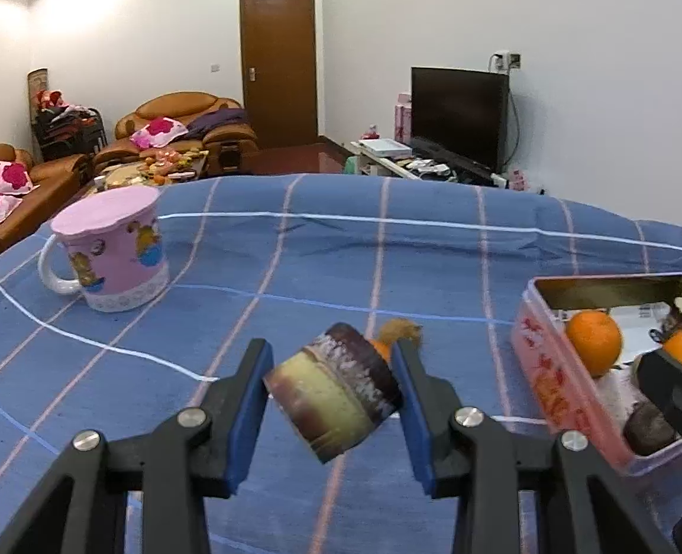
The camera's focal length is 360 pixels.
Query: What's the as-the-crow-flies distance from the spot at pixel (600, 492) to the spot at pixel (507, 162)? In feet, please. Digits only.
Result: 5.7
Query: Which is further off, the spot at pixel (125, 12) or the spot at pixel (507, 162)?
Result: spot at pixel (125, 12)
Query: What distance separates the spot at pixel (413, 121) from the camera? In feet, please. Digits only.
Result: 6.4
